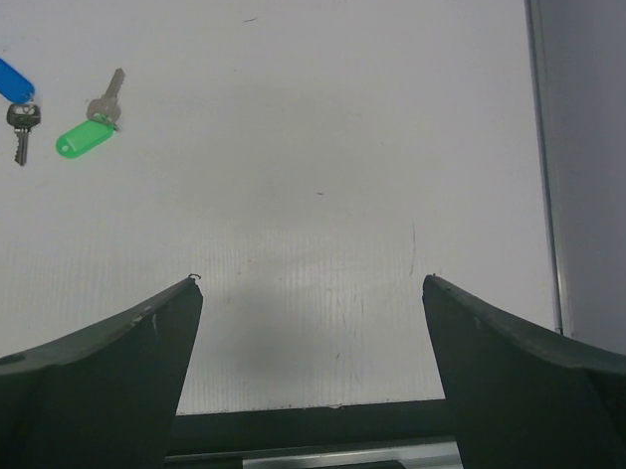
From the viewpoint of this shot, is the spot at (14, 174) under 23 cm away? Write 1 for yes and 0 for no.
0
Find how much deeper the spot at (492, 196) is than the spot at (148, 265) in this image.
The spot at (492, 196) is more remote from the camera than the spot at (148, 265) by 5.0 cm.
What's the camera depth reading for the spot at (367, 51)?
The z-distance from the camera to the spot at (367, 51) is 36.9 cm.
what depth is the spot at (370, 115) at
Along the camera's viewing axis, the spot at (370, 115) is 36.1 cm out.
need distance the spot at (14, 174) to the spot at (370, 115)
distance from the spot at (14, 174) to the spot at (370, 115) is roughly 30.5 cm
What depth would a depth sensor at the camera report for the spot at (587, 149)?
The camera sees the spot at (587, 149) at a depth of 38.2 cm.
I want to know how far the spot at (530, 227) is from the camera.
The distance from the camera to the spot at (530, 227) is 36.8 cm.
